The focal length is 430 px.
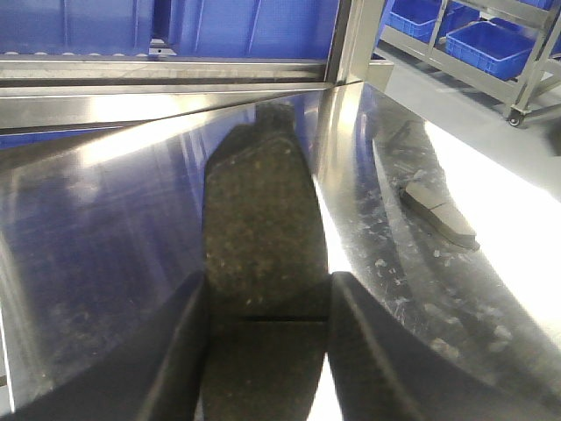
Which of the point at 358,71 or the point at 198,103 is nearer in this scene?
the point at 198,103

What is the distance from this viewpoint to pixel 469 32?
8.926 feet

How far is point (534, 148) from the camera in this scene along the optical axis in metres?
2.292

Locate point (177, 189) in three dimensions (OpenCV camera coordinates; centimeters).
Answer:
(-11.0, -0.1, 51.2)

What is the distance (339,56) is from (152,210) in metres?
0.452

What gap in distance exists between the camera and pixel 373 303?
3.83 inches

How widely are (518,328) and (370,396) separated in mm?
393

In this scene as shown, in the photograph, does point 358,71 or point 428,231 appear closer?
point 428,231

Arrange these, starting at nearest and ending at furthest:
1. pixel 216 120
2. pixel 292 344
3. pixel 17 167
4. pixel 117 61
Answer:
pixel 292 344
pixel 17 167
pixel 117 61
pixel 216 120

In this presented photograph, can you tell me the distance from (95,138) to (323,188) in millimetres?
311

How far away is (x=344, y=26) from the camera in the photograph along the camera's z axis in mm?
721

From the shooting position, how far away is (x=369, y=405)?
0.076 metres

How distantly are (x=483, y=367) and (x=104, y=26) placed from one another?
65.0 cm

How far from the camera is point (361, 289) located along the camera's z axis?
0.104m

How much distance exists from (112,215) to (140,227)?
0.037 meters

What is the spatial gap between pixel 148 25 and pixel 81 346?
0.513 metres

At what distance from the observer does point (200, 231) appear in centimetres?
45.8

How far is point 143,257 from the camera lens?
42.3 cm

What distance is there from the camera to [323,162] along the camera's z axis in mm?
586

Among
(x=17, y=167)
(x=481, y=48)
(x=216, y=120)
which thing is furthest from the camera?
(x=481, y=48)

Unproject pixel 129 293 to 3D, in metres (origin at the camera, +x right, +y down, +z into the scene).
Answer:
(-0.126, 0.092, 0.388)

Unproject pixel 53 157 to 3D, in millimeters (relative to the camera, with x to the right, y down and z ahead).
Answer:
(-270, -42, 540)

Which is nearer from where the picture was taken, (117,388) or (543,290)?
(117,388)
